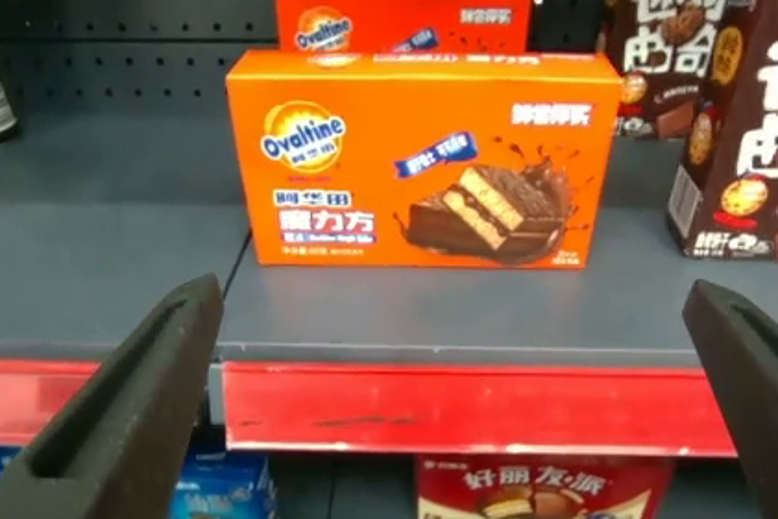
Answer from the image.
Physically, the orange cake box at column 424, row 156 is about 17 centimetres in length.
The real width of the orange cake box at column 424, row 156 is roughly 10 centimetres.
